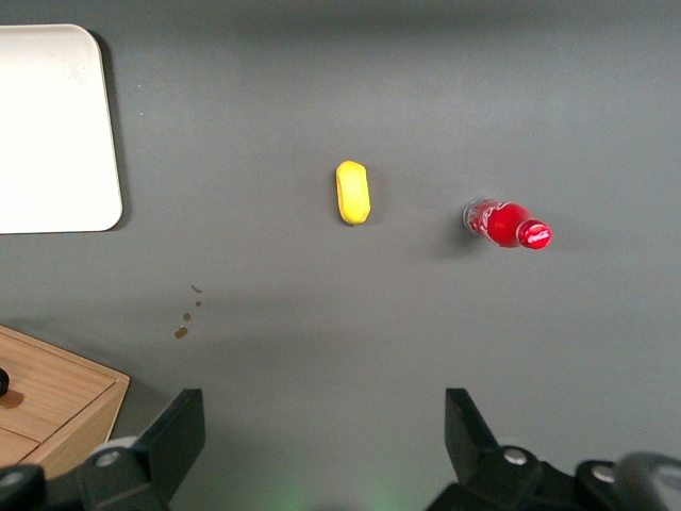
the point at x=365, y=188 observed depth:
53.3 cm.
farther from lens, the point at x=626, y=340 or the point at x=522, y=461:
The point at x=626, y=340.
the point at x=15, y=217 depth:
57.6 cm.
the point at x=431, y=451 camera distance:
65.2 cm.
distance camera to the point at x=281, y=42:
53.2 cm.
